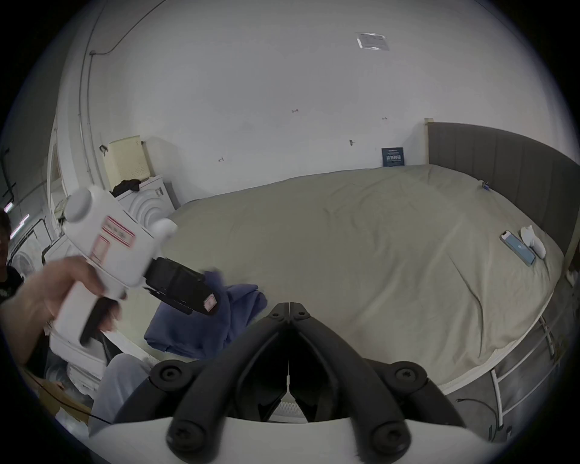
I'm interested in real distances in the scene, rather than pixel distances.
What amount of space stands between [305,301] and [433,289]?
0.800 feet

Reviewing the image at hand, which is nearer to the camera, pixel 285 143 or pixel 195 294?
pixel 195 294

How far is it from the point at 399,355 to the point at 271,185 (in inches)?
43.05

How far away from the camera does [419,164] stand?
1004 millimetres

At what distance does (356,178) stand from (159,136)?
1.730 meters

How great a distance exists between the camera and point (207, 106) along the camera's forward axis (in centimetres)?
100.0

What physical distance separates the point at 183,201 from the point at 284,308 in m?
1.767

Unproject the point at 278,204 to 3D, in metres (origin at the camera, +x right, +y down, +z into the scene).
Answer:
(-0.052, -0.121, 0.734)

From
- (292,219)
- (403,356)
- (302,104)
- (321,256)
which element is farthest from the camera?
(302,104)

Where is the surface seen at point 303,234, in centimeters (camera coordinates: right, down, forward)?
(3.8, 0.6, 48.3)

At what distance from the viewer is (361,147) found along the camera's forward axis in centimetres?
104.3

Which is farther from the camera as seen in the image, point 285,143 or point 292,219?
point 285,143

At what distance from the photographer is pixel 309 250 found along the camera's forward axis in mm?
420

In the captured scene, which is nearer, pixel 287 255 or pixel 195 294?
pixel 195 294

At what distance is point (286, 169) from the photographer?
1.206 metres

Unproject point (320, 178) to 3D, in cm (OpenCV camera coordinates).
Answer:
(18.3, -32.8, 99.7)

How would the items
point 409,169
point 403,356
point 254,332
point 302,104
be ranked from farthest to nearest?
point 302,104, point 409,169, point 403,356, point 254,332

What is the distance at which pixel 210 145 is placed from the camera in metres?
1.166

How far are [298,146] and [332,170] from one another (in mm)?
294

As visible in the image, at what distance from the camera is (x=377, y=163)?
1078mm

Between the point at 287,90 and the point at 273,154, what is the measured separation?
18.98 inches

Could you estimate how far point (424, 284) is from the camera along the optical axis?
0.247m

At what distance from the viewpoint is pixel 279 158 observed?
1.172 metres
